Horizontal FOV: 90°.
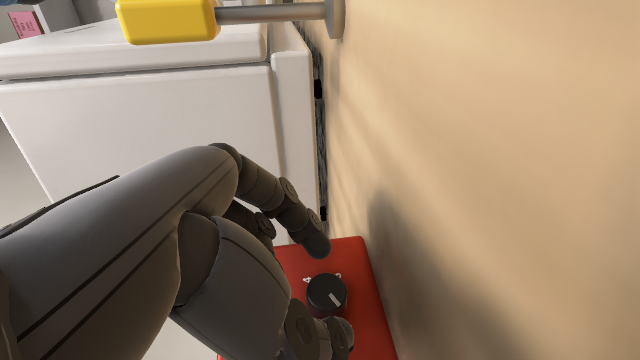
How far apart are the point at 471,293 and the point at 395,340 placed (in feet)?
0.347

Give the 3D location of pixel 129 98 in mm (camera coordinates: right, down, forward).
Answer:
(-199, -85, 334)

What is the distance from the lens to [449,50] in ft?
0.309

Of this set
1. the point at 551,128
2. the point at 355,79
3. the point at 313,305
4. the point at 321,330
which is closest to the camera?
the point at 551,128

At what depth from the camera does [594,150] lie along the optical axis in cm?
5.3

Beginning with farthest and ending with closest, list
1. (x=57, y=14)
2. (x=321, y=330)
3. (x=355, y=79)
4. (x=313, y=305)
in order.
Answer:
(x=57, y=14)
(x=355, y=79)
(x=313, y=305)
(x=321, y=330)

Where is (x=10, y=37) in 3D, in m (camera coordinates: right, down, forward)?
(-1.375, -0.633, 1.417)

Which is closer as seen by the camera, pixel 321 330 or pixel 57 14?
pixel 321 330

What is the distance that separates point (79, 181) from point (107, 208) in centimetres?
38.6

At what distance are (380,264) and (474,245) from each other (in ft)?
0.371

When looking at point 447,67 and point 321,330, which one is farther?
point 321,330

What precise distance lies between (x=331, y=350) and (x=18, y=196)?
112.9 cm

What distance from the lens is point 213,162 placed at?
0.363 feet

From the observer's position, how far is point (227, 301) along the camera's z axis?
0.082m

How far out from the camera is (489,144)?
80 millimetres

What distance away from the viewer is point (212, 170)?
107 millimetres

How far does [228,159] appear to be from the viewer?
0.122 m

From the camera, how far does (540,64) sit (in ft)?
0.204

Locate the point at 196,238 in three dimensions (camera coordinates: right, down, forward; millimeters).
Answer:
(-31, 15, 81)

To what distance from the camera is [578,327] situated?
60 mm

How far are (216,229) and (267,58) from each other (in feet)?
1.061

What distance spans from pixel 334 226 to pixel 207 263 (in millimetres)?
332

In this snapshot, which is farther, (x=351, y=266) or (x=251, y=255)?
(x=351, y=266)
